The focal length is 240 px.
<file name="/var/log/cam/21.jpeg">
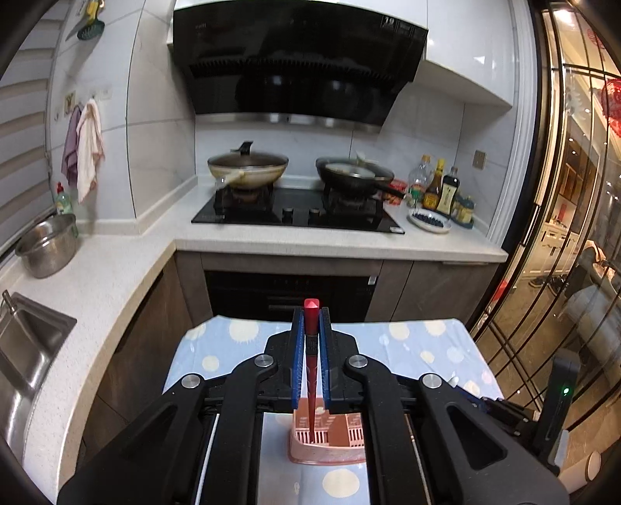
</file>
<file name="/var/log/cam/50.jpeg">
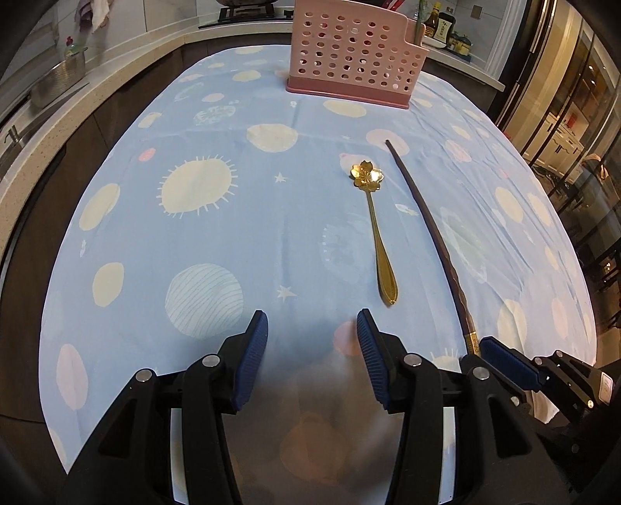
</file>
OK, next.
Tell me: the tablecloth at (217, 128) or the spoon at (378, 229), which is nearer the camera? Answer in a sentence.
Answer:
The nearer one is the spoon.
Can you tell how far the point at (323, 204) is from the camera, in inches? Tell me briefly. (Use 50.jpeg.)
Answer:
Close to 6.8 in.
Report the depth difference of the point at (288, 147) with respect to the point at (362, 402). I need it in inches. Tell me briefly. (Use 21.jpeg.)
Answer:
About 40.6 in.
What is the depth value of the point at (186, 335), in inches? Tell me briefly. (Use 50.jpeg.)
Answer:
Roughly 4.6 in from the viewpoint.
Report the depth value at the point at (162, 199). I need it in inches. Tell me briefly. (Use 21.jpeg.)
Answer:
Around 30.4 in.
